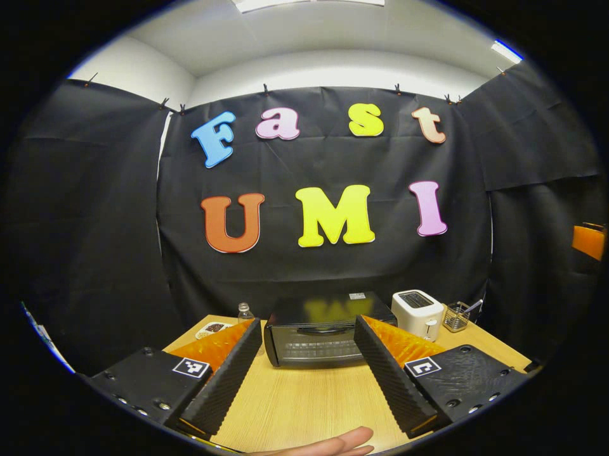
**Question:** Depth reading at the white toaster at (417,312)? No need to be exact. Say it as you would aloud.
**Answer:** Eighteen inches.

**Question:** What distance is the black electric oven at (317,330) from the camera at? No need to be exact. Say it as you would aloud.
**Answer:** Sixteen inches.

**Question:** What is the depth value of pixel (406,189)? No need to be exact. Say it as you would aloud.
**Answer:** Thirty-five inches.

**Question:** Estimate the distance between the camera and pixel (403,93). No need to be exact. Say it as you would aloud.
**Answer:** Thirty-five inches.

